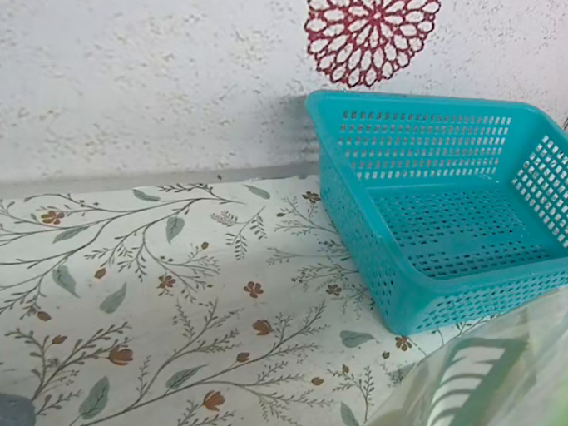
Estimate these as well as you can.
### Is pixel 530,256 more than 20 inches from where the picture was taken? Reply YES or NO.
YES

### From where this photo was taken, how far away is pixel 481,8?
around 0.618 metres

